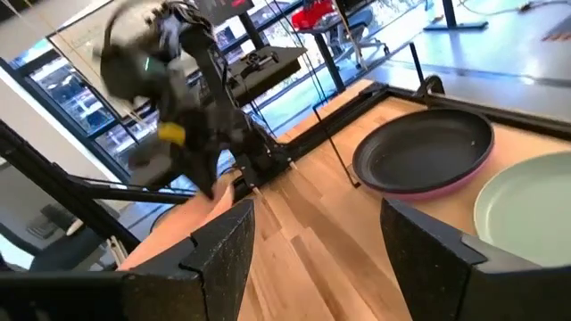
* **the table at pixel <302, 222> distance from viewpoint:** 54 centimeters
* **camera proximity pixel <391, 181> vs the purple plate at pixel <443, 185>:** the purple plate at pixel <443, 185>
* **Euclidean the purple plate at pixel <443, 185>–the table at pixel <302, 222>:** 26 centimeters
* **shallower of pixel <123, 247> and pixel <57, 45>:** pixel <123, 247>
